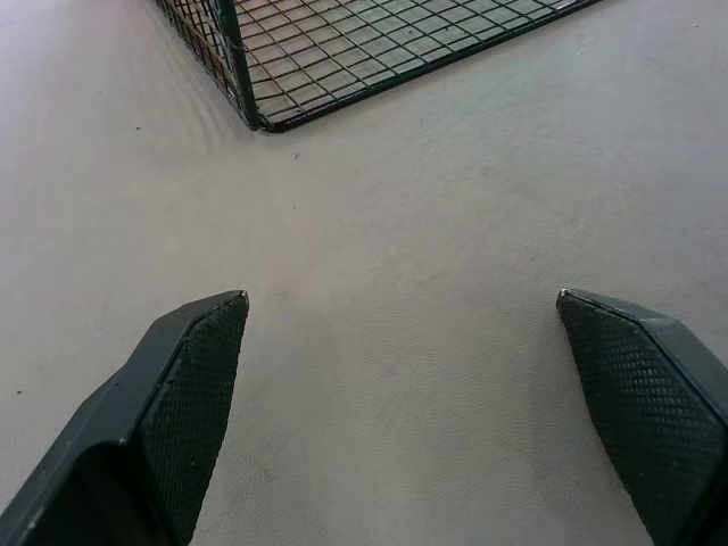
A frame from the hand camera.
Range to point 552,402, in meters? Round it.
From the lens, point 552,402 is about 0.10 m away.

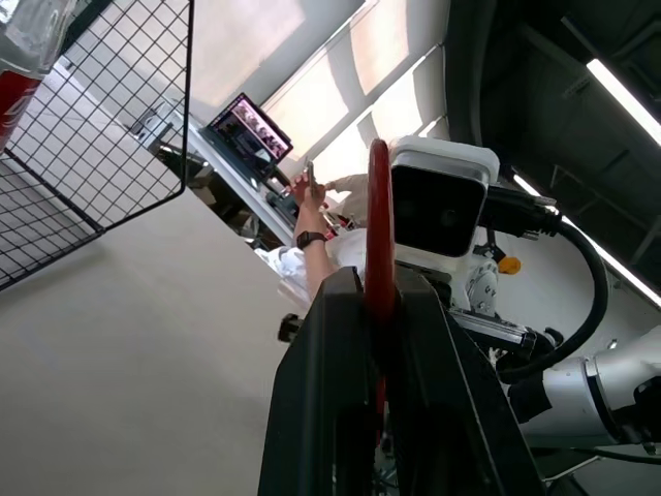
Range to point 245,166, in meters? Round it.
From the lens, point 245,166 is about 1.46 m away.

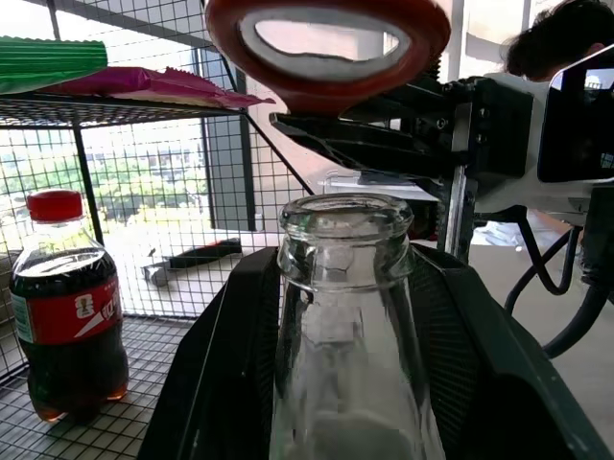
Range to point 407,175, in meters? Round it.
From the lens, point 407,175 is about 0.16 m away.

